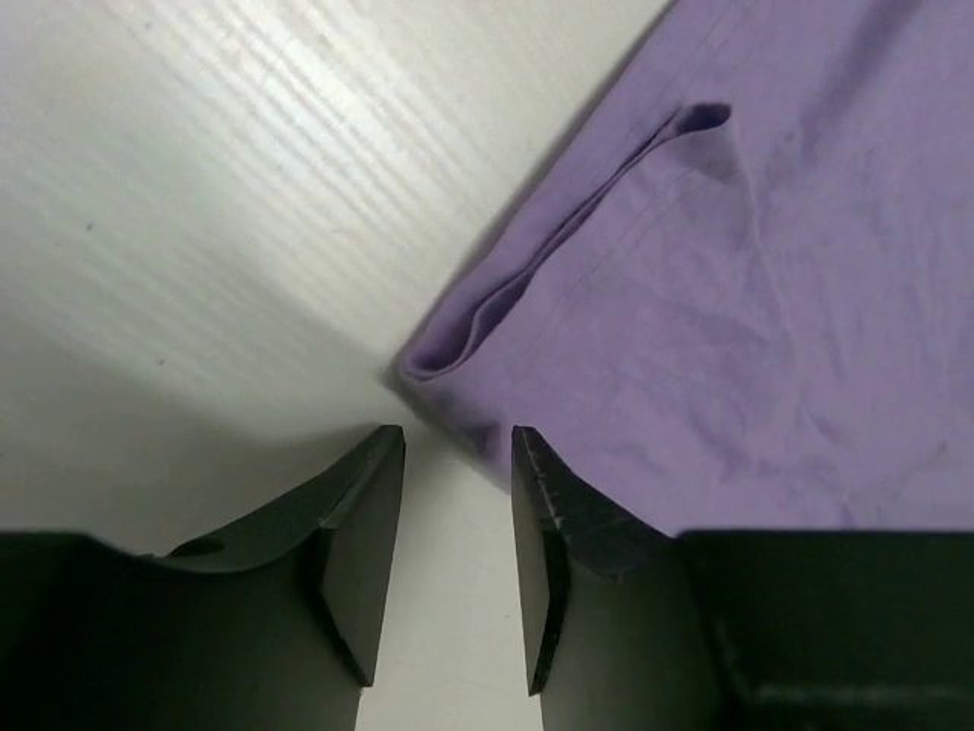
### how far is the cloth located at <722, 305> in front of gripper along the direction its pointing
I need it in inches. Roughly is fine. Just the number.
3

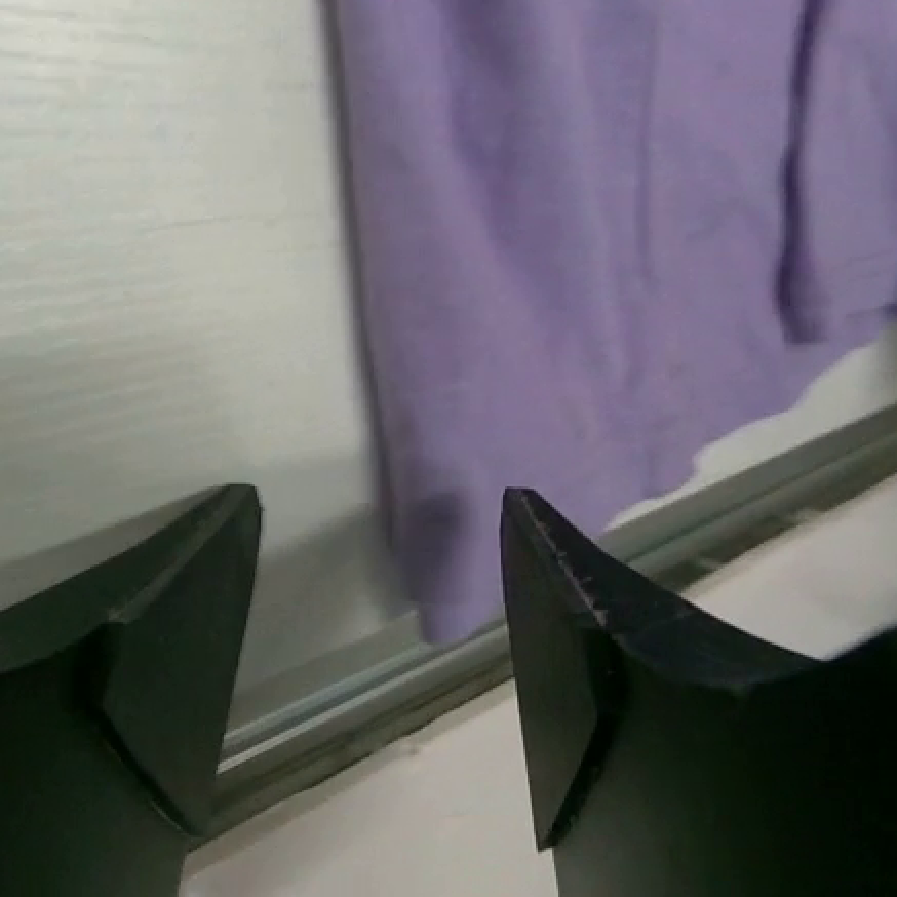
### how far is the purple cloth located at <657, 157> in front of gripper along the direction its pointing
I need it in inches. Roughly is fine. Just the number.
4

